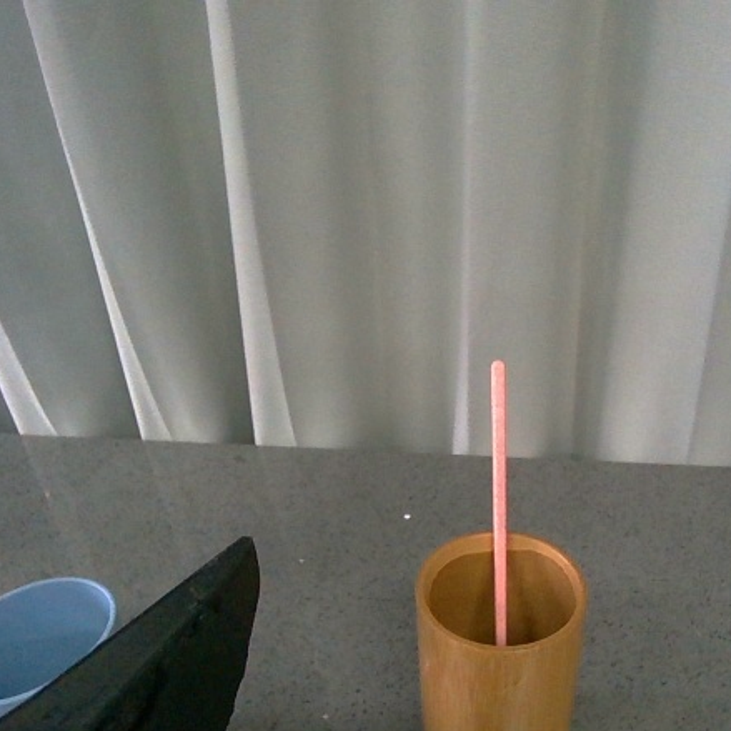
Operator: Tell me how to nudge the arm so it's aiming right at the blue cup @ <35, 631>. Report lengths in inches. A rough figure will do.
Robot: 9 in left / 8 in down
Operator: am I lined up on the pinkish-orange chopstick @ <498, 498> to within 2 in
Robot: no
Operator: What's the camera depth reading for the pinkish-orange chopstick @ <498, 498> (inches)? A rough figure will do.
Robot: 13 in
Operator: How far does the hand have to reach forward to get level with the blue cup @ <35, 631> (inches)? A rough figure will do.
Robot: 7 in
